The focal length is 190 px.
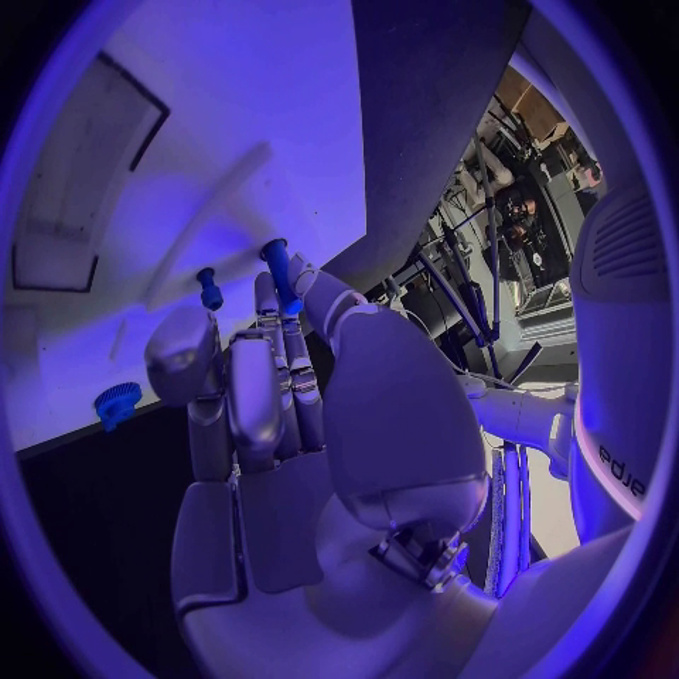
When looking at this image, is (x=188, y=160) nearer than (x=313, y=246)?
Yes

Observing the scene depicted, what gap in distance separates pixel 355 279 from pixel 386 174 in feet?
0.81

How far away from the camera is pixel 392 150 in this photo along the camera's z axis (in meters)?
0.12

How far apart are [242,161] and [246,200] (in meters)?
0.02

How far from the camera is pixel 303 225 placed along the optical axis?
0.438ft

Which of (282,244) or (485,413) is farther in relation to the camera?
(485,413)

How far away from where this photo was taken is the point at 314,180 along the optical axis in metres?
0.10

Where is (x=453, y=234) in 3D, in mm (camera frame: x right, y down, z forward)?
(394, -279, 524)

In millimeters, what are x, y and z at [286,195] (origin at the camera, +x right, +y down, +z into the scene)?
(-29, -68, 99)

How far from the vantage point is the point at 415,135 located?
108mm

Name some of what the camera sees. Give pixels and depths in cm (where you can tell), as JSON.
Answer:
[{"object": "board", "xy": [214, 115]}, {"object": "blue peg", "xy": [276, 270], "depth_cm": 12.2}]

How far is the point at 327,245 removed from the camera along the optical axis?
187 mm

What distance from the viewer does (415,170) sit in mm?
152

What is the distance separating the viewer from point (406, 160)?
5.23 inches

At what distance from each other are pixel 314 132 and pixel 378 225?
0.17 m

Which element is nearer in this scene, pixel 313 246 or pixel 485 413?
pixel 313 246

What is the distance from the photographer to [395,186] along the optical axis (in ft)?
0.53

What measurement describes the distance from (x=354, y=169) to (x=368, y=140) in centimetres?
1.9
